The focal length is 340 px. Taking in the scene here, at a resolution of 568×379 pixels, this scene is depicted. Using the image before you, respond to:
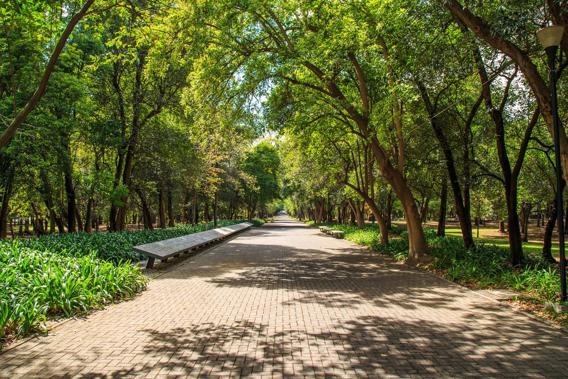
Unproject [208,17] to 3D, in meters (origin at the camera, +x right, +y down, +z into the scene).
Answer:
(-2.17, -4.93, 9.66)

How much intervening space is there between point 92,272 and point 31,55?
294 inches

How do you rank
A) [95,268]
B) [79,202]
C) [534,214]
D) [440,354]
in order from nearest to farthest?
[440,354] < [95,268] < [79,202] < [534,214]

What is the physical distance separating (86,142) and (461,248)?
17184 millimetres

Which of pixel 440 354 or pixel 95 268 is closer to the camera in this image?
pixel 440 354

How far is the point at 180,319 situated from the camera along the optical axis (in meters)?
5.08

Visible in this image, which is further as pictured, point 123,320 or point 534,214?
point 534,214

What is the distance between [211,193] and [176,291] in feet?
61.9

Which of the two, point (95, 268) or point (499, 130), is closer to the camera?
point (95, 268)

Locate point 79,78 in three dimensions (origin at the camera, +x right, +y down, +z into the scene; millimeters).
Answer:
(-8200, -4452, 13500)

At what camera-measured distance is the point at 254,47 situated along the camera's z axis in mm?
11141

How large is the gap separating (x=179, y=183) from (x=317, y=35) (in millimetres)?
12673

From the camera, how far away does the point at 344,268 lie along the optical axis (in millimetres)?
10078

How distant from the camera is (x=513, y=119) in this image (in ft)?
35.3

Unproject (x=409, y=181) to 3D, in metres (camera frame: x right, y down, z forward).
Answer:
(7.08, -0.44, 18.97)

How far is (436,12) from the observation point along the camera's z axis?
8148mm

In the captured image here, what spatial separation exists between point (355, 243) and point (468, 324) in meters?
13.8

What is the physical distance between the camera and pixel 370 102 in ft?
43.7

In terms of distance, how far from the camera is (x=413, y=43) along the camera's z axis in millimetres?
9023

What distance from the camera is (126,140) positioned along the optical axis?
1504 centimetres

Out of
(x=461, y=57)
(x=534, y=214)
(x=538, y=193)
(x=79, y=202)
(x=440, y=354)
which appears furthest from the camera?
(x=534, y=214)

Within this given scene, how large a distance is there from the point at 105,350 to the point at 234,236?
66.8 feet

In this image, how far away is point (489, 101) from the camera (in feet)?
30.2
